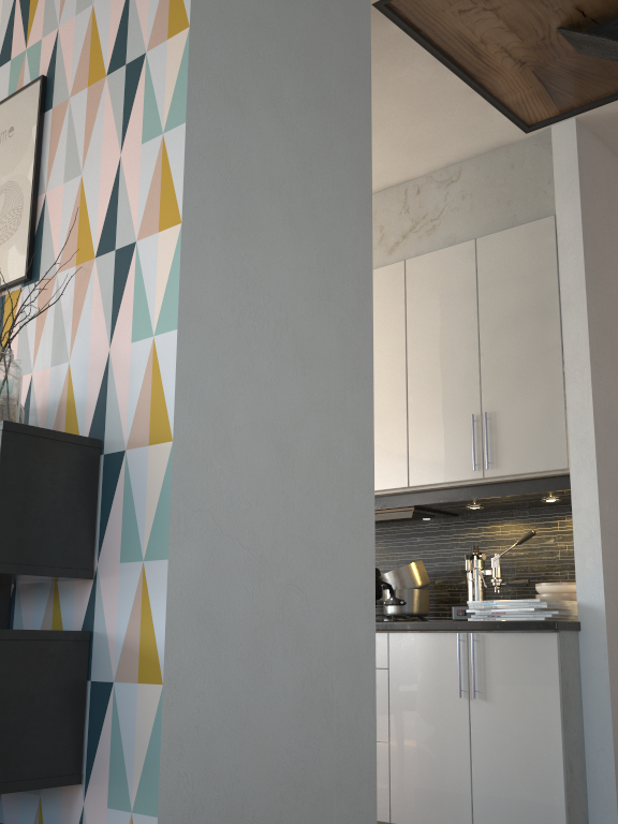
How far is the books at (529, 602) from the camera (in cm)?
353.5
